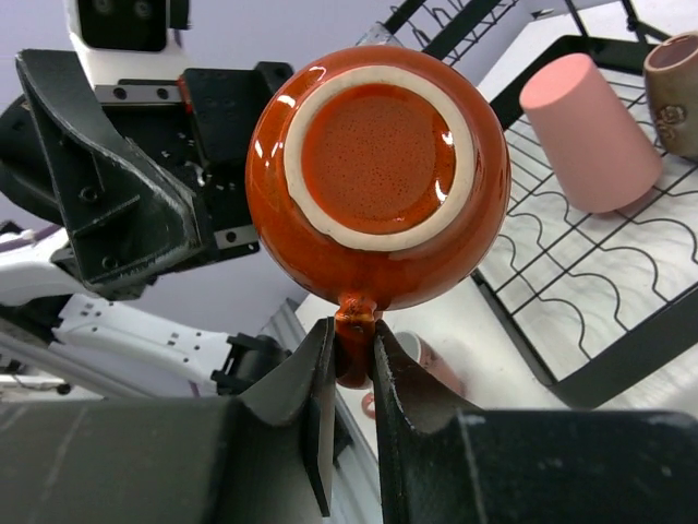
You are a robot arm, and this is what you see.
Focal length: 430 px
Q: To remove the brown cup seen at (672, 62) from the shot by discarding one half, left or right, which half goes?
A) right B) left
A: A
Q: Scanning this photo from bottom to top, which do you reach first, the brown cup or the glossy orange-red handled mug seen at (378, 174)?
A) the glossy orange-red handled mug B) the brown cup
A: A
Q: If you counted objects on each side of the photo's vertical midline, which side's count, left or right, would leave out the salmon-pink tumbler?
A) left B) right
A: A
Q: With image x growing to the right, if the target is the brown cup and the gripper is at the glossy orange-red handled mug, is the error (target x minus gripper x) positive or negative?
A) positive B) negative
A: A
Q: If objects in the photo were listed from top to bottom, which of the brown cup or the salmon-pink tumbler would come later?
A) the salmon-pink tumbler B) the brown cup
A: A
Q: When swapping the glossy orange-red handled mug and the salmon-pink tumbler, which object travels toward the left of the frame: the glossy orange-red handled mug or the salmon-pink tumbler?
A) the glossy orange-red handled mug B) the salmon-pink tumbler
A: B
